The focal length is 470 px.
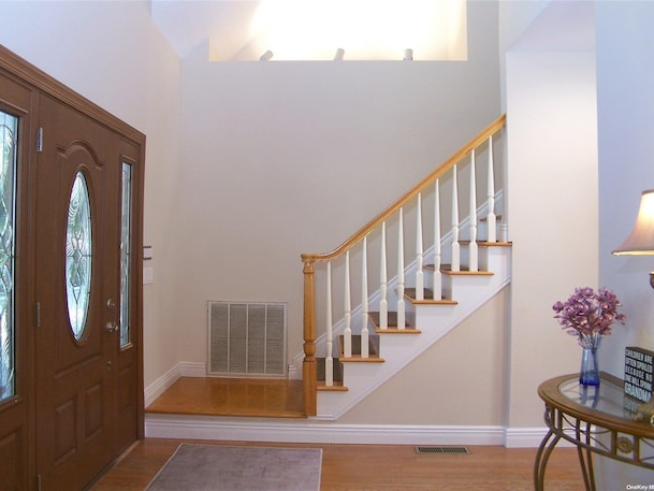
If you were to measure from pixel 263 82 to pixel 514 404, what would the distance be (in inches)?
132

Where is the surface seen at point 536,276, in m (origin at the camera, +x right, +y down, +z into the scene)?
(1.46, 0.22, 3.32)

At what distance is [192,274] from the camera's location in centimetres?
432

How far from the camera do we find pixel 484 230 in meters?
3.82

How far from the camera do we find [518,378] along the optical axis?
10.9 ft

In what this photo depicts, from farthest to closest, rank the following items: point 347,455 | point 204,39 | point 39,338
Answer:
1. point 204,39
2. point 347,455
3. point 39,338

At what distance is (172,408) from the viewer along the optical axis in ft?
11.3

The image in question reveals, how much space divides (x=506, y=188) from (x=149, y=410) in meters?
3.01

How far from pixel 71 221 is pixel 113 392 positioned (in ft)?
3.78

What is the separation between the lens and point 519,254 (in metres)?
3.32

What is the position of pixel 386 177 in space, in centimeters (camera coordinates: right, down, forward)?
(53, -61, 430)

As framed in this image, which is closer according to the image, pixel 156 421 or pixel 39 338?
pixel 39 338

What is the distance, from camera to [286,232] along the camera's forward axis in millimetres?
4304

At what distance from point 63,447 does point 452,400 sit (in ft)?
8.03

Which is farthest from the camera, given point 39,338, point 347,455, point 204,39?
point 204,39

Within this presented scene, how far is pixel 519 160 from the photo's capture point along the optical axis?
3.32m

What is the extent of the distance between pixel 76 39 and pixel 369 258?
2786mm

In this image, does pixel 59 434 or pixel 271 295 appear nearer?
pixel 59 434

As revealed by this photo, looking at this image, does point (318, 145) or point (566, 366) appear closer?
point (566, 366)

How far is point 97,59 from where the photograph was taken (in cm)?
275

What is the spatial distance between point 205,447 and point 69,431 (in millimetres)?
1045

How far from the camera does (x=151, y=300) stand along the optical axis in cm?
368

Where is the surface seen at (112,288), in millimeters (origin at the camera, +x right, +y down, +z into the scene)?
(-1342, 268, 2942)
